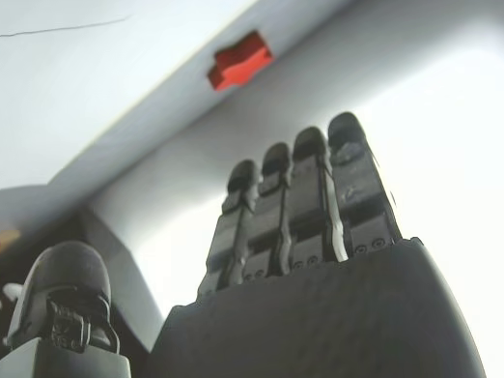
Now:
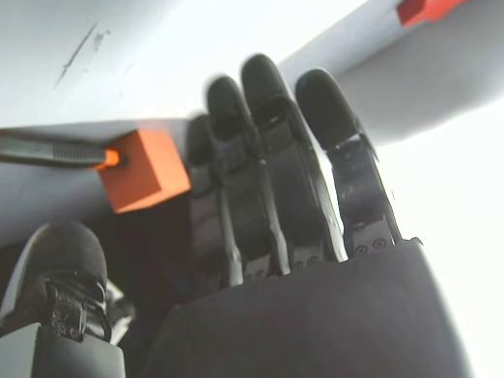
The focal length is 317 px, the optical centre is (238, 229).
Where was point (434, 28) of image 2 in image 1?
[250, 88]
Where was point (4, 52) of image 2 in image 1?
out of view
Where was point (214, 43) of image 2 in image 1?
[22, 127]
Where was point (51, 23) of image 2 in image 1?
out of view
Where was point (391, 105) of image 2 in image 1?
[232, 152]
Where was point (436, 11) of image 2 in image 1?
[236, 80]
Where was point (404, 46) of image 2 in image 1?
[231, 103]
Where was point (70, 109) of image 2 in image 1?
out of view
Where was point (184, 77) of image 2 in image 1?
[4, 155]
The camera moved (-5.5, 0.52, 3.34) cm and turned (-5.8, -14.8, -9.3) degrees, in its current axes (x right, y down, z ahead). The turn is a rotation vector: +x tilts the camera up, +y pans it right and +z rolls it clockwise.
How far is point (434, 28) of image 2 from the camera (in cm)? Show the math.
Match in image 1: (250, 88)
Lens distortion: small
With the camera's turn undone = (250, 88) rotated by (5.8, 14.8, 9.3) degrees = (366, 50)
Parallax in x = 366 − 434 = -68 px
Pixels from centre = 366 − 238 = 128 px
Depth = (focal length × move right − pixels from centre × move ahead) ÷ parallax = (317 × (-5.5) − 128 × 3.34) ÷ (-68) = (-1743.5 − 427.52) ÷ (-68) = -2171.02 ÷ (-68) = 31.9 cm
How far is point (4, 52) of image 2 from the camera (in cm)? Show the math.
Match in image 1: out of view, so can't triangulate
Estimated depth ≈ 12.3 cm
